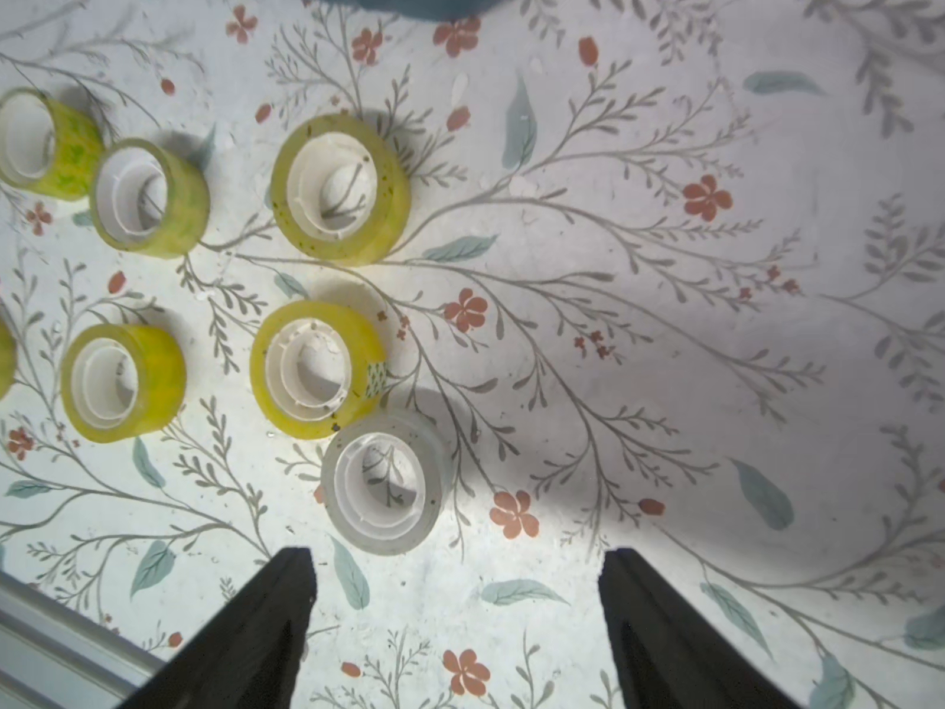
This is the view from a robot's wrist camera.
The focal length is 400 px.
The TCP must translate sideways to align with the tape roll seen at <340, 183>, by 1.9 inches to the left.
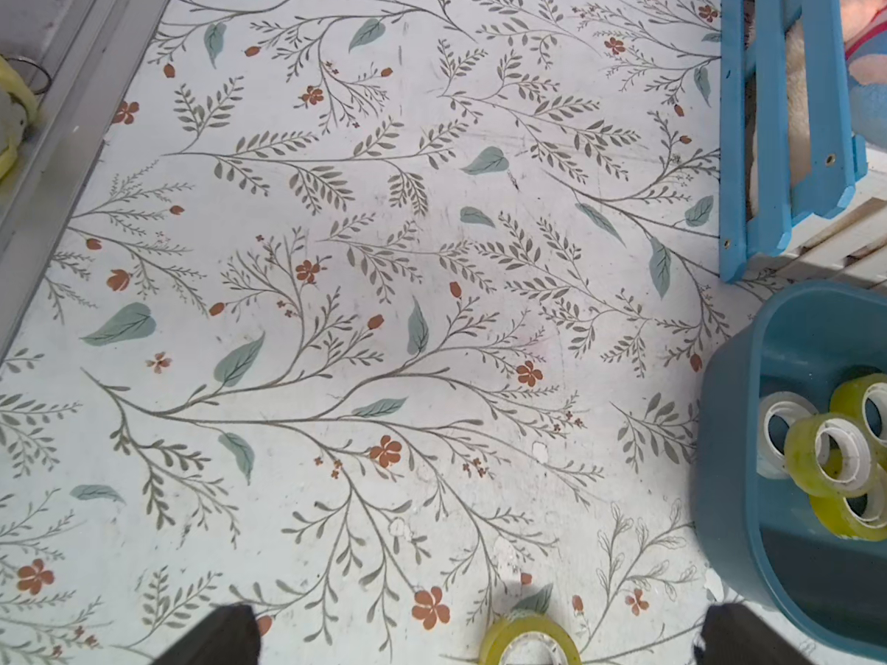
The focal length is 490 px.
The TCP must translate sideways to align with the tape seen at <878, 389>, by 9.4 inches to the right.
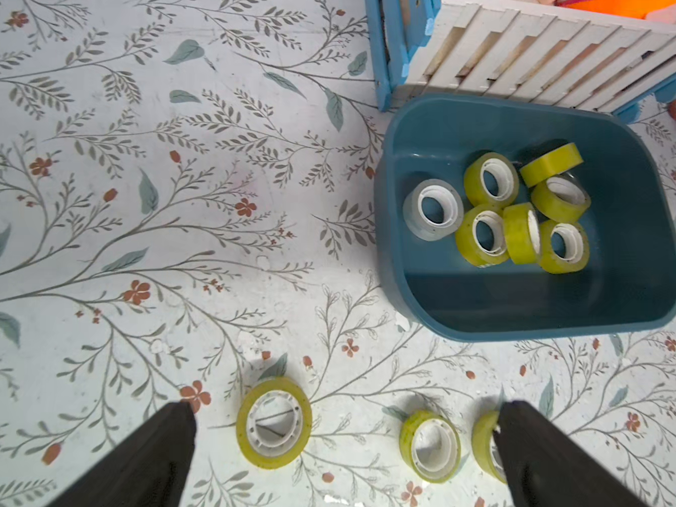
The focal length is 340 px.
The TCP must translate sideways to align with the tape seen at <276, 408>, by 2.1 inches to the left.
